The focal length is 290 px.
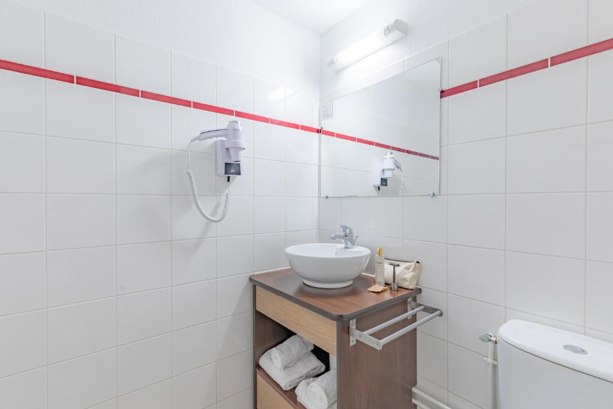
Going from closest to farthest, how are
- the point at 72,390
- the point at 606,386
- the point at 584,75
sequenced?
the point at 606,386
the point at 584,75
the point at 72,390

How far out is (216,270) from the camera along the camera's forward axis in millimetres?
1430

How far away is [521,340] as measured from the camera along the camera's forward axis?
0.87 m

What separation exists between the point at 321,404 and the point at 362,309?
48cm

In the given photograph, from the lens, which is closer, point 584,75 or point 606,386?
point 606,386

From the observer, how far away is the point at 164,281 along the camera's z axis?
128 centimetres

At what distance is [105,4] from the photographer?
45.2 inches

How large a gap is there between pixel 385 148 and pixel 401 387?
1134mm

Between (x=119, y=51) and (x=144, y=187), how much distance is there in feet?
1.84

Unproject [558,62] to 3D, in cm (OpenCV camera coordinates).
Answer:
(84, -47, 95)

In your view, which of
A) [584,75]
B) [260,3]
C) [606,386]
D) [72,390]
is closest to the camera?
[606,386]

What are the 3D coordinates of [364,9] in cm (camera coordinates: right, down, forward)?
(32, -109, 160)

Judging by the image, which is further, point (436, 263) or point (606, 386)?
point (436, 263)

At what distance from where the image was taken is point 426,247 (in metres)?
1.31

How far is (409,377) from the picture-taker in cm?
130

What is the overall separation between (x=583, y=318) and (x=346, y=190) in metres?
1.12

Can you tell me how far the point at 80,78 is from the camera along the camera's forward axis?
3.58 feet

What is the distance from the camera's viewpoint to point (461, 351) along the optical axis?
1.18 meters

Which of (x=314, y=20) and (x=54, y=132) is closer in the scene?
(x=54, y=132)

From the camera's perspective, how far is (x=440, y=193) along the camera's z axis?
4.15 feet

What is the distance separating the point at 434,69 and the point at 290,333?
1578 millimetres

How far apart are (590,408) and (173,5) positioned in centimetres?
205

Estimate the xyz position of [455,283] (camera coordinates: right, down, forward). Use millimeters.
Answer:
(630, 335, 1210)
